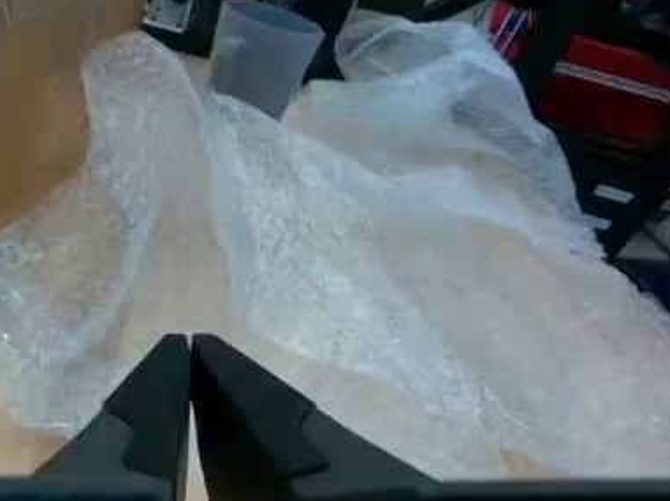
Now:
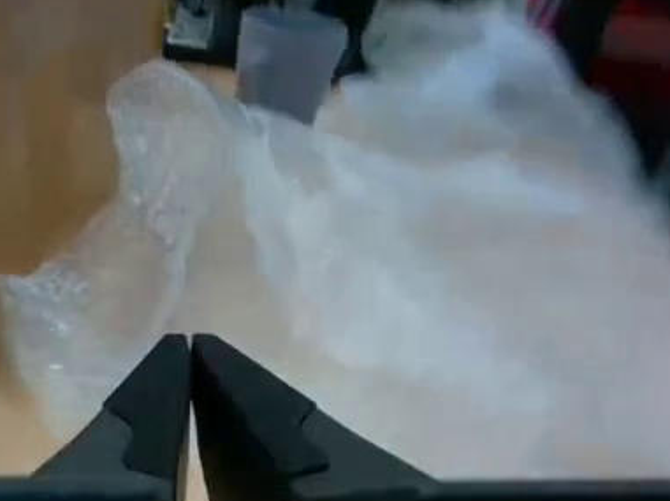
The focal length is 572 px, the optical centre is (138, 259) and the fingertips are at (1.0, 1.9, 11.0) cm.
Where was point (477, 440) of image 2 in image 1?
[421, 434]
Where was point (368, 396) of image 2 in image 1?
[319, 387]
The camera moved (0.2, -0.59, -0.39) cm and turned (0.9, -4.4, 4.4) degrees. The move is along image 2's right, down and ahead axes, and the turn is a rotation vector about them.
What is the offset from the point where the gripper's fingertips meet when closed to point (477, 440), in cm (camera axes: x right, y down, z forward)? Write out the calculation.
Match in image 1: (421, 434)
Lens distortion: small, but the point shifts too little to triangulate reliably
Depth by eye ≈ 23.0 cm
Right of the camera ≈ 13.8 cm
Down from the camera ≈ 7.4 cm
Offset = (right, down, depth) - fingertips = (13.8, 7.4, 23.0) - (1.0, 1.9, 11.0) = (12.8, 5.5, 12.0) cm
Is that point where the fingertips would close? no
